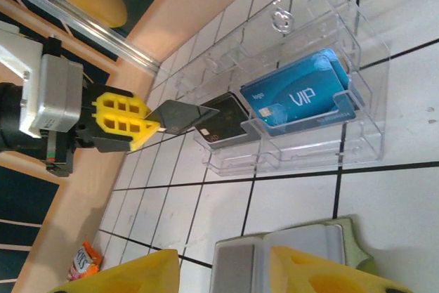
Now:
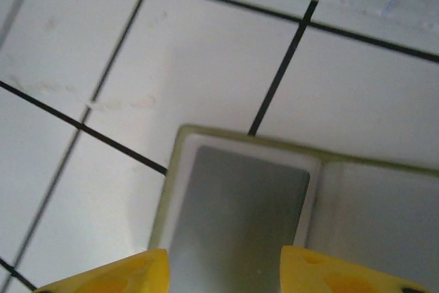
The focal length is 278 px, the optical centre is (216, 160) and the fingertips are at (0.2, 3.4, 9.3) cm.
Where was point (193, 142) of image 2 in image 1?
[218, 247]
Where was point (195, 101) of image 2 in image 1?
[220, 229]
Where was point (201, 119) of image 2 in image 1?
[222, 236]
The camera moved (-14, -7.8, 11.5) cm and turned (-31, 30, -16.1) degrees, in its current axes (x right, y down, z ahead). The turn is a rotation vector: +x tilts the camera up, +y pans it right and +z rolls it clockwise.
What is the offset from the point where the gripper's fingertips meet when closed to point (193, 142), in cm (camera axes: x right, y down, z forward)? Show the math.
Same point in image 1: (218, 247)
Lens distortion: small
With the camera's turn undone = (218, 247) rotated by (31, -30, 16.1) degrees = (52, 65)
Parallax in x = 52 − 193 = -141 px
Pixels from centre = 52 − 216 = -164 px
Depth = (focal length × move right − pixels from centre × move ahead) / parallax = (278 × (-14) − (-164) × 11.5) / (-141) = (-3892 − (-1886)) / (-141) = -2006 / (-141) = 14.2 cm
Right of the camera = (x − centre x) × depth / focal length = (193 − 216) × 14.2 / 278 = -1.2 cm
Down from the camera = (y − centre y) × depth / focal length = (142 − 160) × 14.2 / 278 = -0.9 cm
From the fingertips = (right, down, depth) − fingertips = (-1.2, -0.9, 14.2) − (0.2, 3.4, 9.3) = (-1.4, -4.3, 4.9) cm
Between the fingers? no
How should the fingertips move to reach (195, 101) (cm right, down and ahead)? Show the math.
Same point in image 1: (220, 229)
Lens distortion: small
With the camera's turn undone = (220, 229) rotated by (31, -30, 16.1) degrees = (57, 45)
Parallax in x = 57 − 195 = -138 px
Pixels from centre = 57 − 216 = -159 px
Depth = (focal length × move right − pixels from centre × move ahead) / parallax = (278 × (-14) − (-159) × 11.5) / (-138) = (-3892 − (-1828.5)) / (-138) = -2063.5 / (-138) = 15.0 cm
Right of the camera = (x − centre x) × depth / focal length = (195 − 216) × 15.0 / 278 = -1.1 cm
Down from the camera = (y − centre y) × depth / focal length = (101 − 160) × 15.0 / 278 = -3.2 cm
From the fingertips = (right, down, depth) − fingertips = (-1.1, -3.2, 15.0) − (0.2, 3.4, 9.3) = (-1.3, -6.6, 5.7) cm
Between the fingers? no
